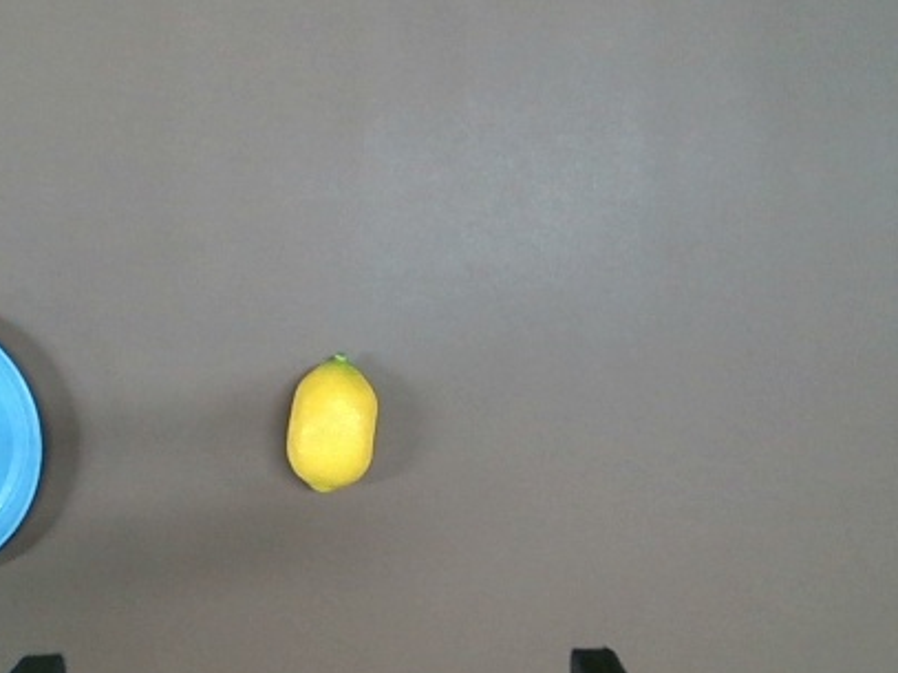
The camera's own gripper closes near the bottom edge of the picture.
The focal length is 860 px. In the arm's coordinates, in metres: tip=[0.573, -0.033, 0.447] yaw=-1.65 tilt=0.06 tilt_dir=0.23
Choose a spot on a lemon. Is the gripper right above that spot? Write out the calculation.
Lemon: at (336, 402)
Going straight down, the gripper lands at: (366, 407)
Gap right in the image ≈ -0.019 m
Gap up in the image ≈ 0.003 m
Image right, in the arm's axes = (cos(yaw), sin(yaw)) = (cos(-1.65), sin(-1.65)) = (-0.079, -0.997)
Image up, in the arm's axes = (-sin(yaw), cos(yaw)) = (0.997, -0.079)
Move = gap right × image right + gap up × image up = -0.019 × (-0.079, -0.997) + 0.003 × (0.997, -0.079) = (0.004, 0.019) m
New position = tip + move = (0.573, -0.033) + (0.004, 0.019) = (0.577, -0.014) m
Length of the move = √(0.004² + 0.019²) = 0.019 m
Lined up (within 0.02 m)? 0.019 < 0.02, so yes
